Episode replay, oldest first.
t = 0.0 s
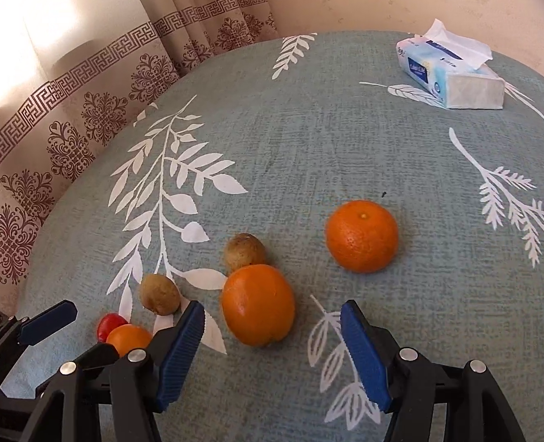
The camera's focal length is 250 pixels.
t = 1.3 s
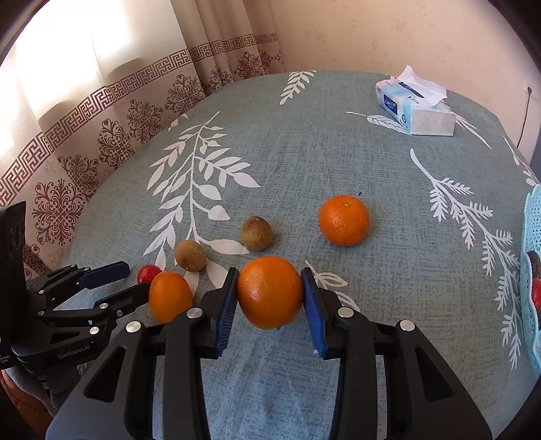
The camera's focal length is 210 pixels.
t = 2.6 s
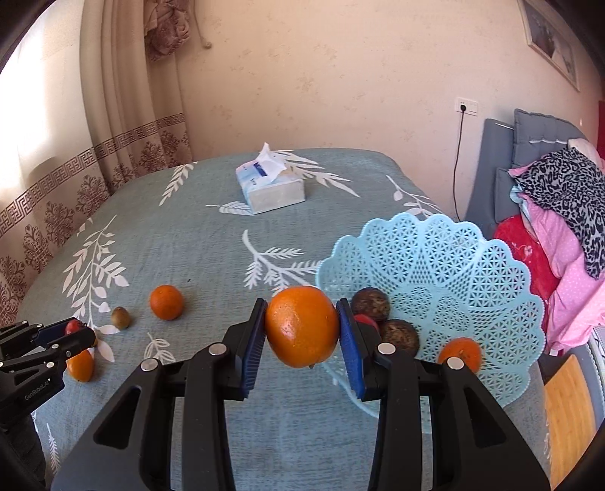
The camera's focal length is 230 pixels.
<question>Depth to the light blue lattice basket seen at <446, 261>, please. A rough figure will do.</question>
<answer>22 cm</answer>
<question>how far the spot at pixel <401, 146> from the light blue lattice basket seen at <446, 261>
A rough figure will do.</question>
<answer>109 cm</answer>
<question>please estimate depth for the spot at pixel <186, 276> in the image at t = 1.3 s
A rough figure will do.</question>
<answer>17 cm</answer>
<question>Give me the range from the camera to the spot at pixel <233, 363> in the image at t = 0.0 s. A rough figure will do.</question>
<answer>12 cm</answer>
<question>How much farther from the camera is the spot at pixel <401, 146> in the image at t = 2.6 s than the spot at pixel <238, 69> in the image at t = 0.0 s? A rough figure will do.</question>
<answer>69 cm</answer>
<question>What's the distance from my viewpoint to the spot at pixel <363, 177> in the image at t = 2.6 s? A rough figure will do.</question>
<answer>45 cm</answer>
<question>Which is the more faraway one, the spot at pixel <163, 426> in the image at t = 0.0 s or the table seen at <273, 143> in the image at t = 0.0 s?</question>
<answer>the table seen at <273, 143> in the image at t = 0.0 s</answer>
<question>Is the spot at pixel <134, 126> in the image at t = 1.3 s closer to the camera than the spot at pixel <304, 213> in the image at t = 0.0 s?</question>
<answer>nope</answer>
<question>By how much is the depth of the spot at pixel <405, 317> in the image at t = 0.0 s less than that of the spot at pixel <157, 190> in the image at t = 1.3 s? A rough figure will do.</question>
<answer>15 cm</answer>
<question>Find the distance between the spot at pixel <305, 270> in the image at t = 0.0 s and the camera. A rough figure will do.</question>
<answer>15 cm</answer>
